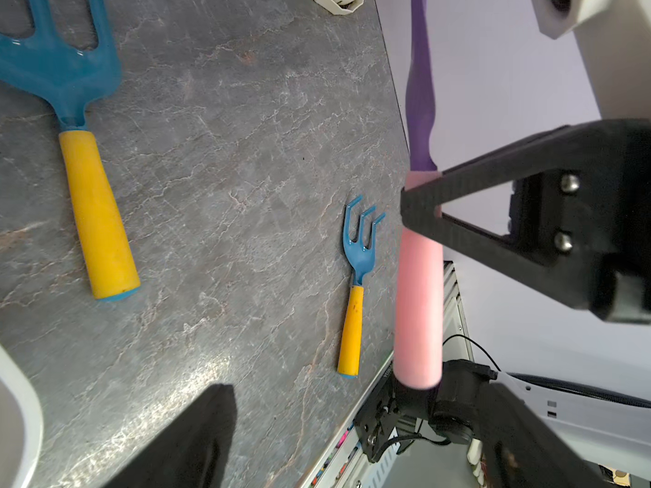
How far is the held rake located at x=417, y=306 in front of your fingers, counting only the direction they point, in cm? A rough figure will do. 4 centimetres
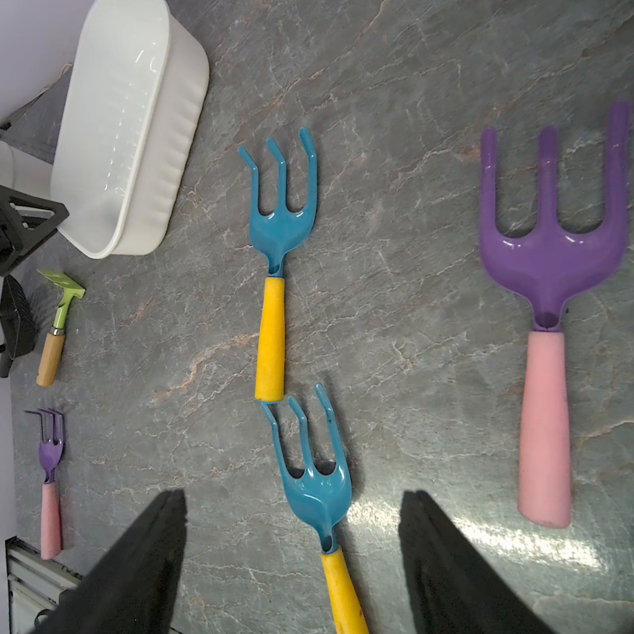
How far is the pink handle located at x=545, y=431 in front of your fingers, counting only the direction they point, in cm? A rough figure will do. 9 centimetres
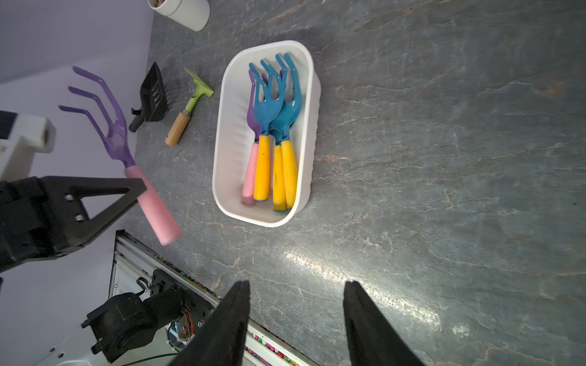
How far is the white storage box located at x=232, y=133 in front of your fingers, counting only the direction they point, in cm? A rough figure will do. 29 centimetres
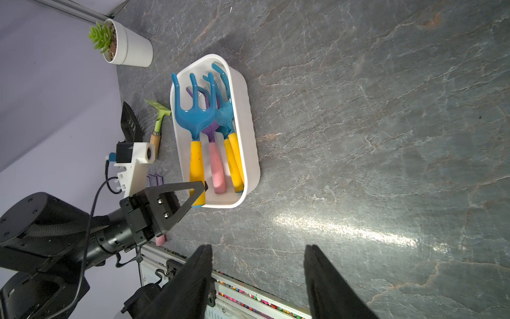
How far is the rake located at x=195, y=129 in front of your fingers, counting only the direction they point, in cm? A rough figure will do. 22 centimetres
